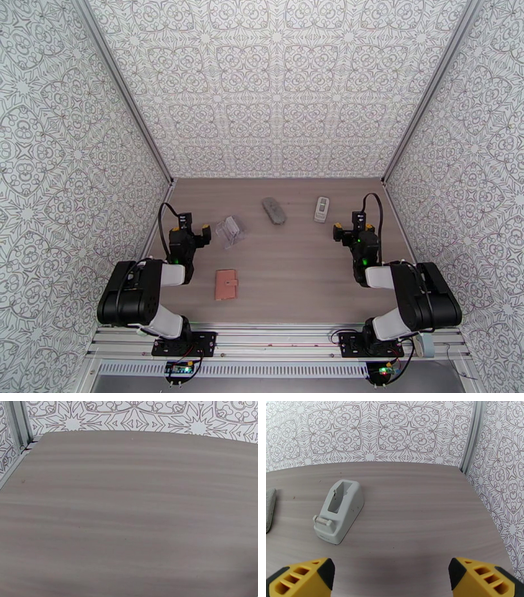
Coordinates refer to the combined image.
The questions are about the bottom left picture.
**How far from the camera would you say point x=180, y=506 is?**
About 270mm

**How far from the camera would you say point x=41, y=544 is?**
About 227mm

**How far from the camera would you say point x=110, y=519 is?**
About 255mm

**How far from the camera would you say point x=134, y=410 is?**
About 411mm

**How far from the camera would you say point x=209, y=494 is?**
About 286mm

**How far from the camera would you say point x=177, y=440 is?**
About 393mm

